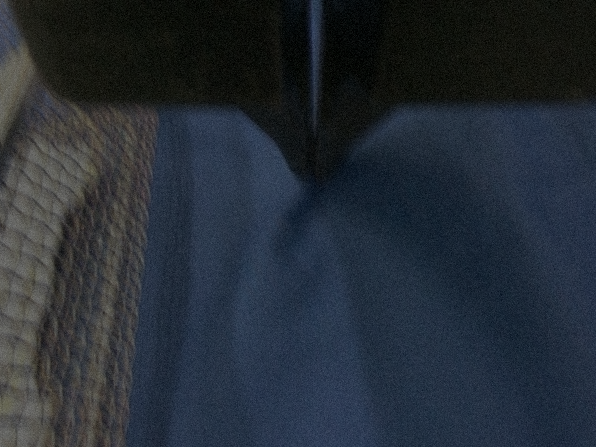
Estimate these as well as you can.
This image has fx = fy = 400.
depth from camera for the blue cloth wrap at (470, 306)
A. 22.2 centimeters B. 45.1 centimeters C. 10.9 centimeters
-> C.
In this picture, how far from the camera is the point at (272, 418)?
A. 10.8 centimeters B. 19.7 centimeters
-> A.
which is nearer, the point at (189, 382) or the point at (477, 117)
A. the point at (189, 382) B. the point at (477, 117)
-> A.
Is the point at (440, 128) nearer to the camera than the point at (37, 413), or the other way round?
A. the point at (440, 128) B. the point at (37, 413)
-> B.
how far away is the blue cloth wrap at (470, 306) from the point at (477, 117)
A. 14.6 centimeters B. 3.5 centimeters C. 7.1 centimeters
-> C.
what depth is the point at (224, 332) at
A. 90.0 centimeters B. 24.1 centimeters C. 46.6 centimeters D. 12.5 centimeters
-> D.
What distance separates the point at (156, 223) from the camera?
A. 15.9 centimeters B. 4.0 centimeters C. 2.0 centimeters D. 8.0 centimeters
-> A.
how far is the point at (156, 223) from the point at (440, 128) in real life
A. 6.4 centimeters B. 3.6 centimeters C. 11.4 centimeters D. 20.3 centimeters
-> C.
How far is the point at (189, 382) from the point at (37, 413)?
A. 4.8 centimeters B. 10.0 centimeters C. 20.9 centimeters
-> A.
